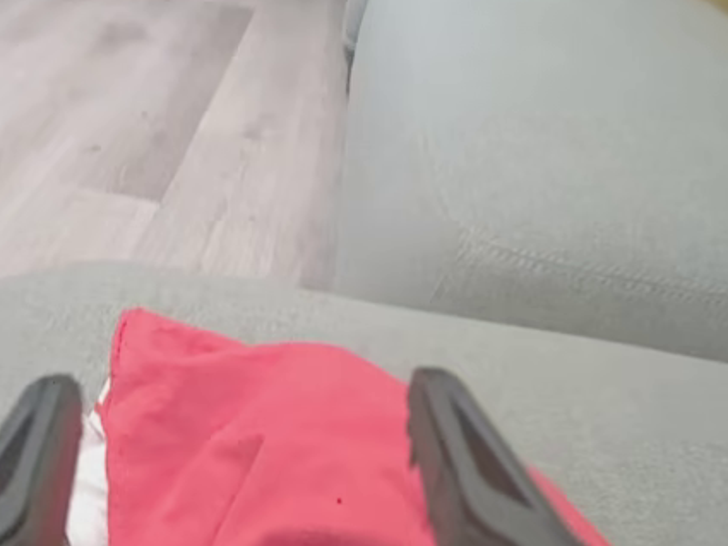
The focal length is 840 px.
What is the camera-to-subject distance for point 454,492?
86 mm

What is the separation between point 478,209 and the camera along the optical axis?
1.999ft

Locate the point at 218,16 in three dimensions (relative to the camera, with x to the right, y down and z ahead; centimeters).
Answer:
(-37.7, -66.2, 216.9)

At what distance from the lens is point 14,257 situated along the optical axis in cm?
101.8

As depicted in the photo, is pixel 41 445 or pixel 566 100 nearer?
pixel 41 445

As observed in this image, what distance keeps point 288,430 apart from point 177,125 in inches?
52.72

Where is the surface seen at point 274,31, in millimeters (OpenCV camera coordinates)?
(-229, -611, 2150)

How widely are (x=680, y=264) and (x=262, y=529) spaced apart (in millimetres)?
458

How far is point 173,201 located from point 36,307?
886mm

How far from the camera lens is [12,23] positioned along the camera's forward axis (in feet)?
5.968

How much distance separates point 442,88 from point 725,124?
0.797 ft

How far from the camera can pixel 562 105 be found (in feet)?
2.495

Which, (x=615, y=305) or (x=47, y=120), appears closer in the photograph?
(x=615, y=305)

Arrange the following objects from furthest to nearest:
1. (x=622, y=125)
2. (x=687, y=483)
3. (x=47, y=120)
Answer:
(x=47, y=120) > (x=622, y=125) > (x=687, y=483)

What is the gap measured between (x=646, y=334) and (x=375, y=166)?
0.315m

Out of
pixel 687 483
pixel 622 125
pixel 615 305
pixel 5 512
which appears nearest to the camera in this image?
pixel 5 512

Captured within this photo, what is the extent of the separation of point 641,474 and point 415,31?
0.788 metres

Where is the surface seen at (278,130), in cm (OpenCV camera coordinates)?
(-16.2, -26.5, 157.8)

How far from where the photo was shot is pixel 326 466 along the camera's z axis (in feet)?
0.711

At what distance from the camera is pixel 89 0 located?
2.072m

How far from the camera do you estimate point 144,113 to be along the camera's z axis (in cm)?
150.9

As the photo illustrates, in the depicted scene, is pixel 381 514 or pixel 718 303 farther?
pixel 718 303

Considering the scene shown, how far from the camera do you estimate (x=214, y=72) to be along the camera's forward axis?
1785 mm
